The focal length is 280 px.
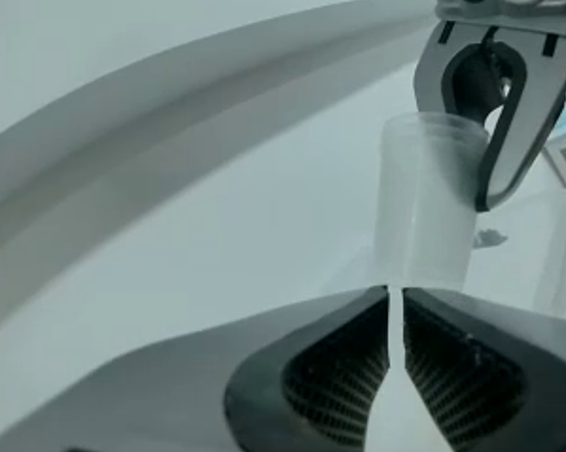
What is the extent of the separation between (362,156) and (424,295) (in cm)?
53.2

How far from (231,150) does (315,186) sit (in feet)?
0.547

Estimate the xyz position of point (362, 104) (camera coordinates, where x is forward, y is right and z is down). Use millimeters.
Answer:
(603, 171, -276)

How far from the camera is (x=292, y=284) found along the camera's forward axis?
0.525 metres

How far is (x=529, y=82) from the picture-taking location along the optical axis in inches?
3.47

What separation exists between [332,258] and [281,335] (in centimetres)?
47.3

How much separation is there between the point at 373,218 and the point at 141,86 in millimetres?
472

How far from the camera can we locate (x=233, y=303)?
0.498m

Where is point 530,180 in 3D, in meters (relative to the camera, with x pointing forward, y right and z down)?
(0.747, 0.852, -0.114)

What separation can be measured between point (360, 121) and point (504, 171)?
0.540 meters

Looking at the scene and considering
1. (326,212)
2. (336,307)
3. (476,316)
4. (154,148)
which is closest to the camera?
(476,316)

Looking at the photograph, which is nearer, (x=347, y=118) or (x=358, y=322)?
(x=358, y=322)

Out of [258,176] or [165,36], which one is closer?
[165,36]

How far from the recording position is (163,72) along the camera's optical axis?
403mm

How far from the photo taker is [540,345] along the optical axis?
0.053 meters

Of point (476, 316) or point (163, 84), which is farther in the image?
point (163, 84)

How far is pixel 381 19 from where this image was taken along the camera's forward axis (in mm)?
606

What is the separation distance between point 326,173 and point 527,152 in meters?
0.476

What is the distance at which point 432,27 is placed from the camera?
71.8cm

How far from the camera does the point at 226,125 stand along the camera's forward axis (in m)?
0.526

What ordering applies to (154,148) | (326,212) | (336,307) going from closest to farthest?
(336,307) < (154,148) < (326,212)

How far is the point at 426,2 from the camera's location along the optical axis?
24.16 inches

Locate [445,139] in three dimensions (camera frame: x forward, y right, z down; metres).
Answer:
(0.117, 0.076, -0.040)
